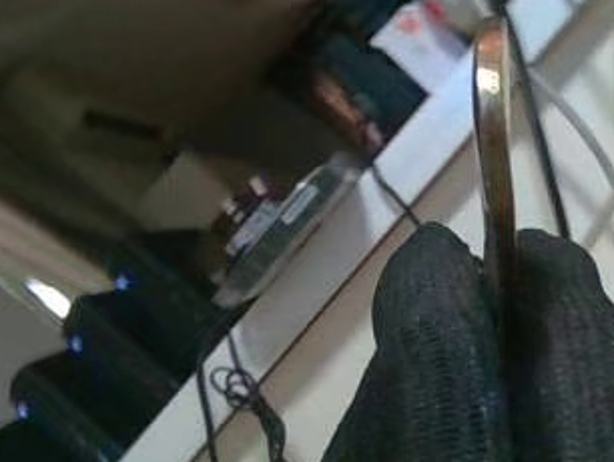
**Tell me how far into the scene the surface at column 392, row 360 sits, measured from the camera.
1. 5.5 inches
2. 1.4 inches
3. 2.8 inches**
3. 2.8 inches

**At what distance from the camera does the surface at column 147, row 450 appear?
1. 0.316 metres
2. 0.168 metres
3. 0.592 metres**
3. 0.592 metres

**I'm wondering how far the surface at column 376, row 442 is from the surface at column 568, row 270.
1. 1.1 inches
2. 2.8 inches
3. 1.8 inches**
1. 1.1 inches

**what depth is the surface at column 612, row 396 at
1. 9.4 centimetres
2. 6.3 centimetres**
2. 6.3 centimetres

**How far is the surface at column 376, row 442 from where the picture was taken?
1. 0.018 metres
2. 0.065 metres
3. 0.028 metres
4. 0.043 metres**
2. 0.065 metres

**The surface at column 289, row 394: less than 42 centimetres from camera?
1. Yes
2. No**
2. No

